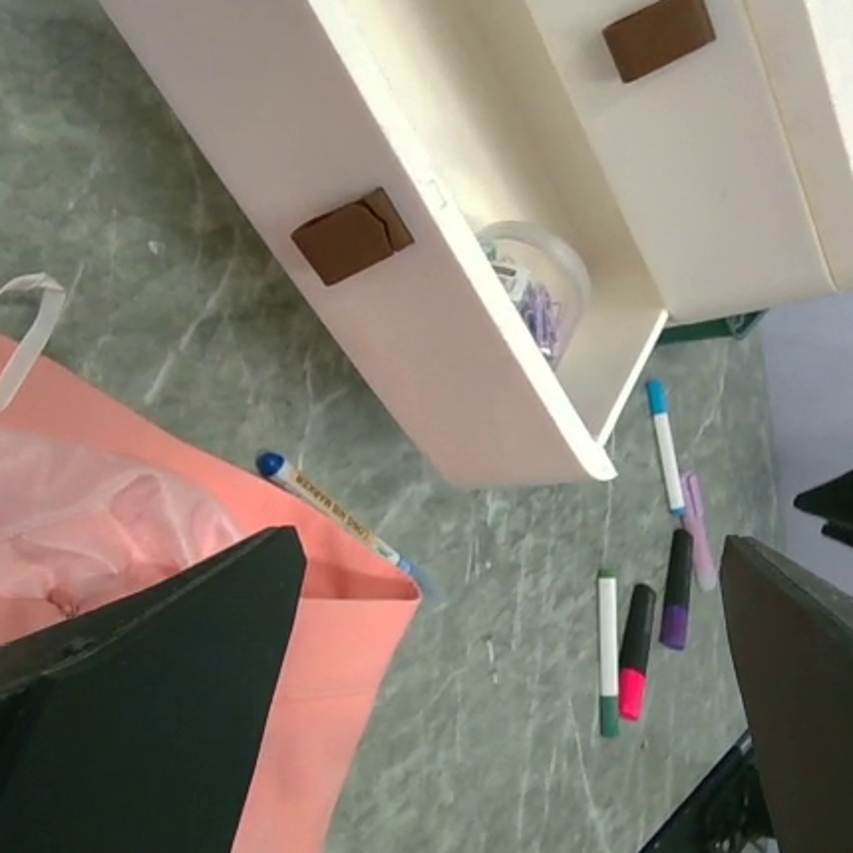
Which way is the drawer handle seen at (651, 38), left or right of the gripper jaws?
right
How far is the drawer handle seen at (651, 38) in front of your fingers, counting only the direction they point, in centimeters?
21
